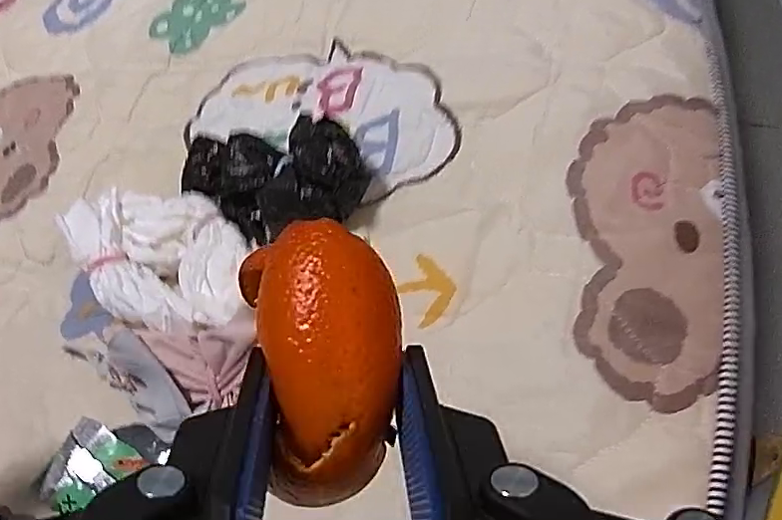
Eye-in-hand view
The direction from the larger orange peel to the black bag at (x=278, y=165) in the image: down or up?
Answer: up
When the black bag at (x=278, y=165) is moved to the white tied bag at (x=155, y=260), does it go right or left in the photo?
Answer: left
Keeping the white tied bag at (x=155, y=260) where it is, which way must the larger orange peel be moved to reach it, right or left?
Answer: left
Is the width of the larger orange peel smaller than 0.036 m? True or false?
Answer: true
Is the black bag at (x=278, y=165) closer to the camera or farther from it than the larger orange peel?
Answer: farther
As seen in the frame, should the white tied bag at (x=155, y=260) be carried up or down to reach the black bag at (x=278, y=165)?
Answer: up
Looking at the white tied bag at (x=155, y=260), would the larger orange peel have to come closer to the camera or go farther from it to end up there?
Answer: farther
